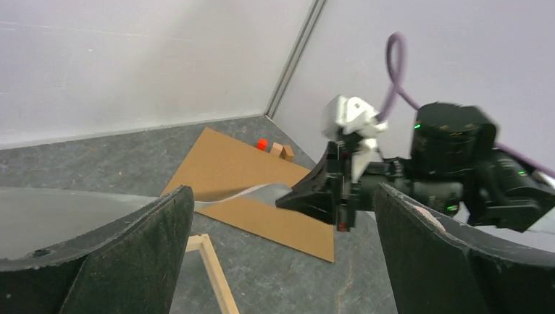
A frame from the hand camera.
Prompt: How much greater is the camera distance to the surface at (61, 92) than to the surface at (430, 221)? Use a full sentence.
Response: From the camera, the surface at (61, 92) is more distant than the surface at (430, 221) by 21.4 in.

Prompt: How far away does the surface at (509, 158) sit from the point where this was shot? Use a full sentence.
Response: The z-distance from the camera to the surface at (509, 158) is 12.9 in.

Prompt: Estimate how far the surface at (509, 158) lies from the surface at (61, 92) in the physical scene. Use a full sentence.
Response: The distance separating the surface at (61, 92) and the surface at (509, 158) is roughly 30.1 in.

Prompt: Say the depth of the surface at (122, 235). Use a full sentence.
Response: The depth of the surface at (122, 235) is 3.5 in.

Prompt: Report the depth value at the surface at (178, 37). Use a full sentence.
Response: The surface at (178, 37) lies at roughly 28.5 in from the camera.

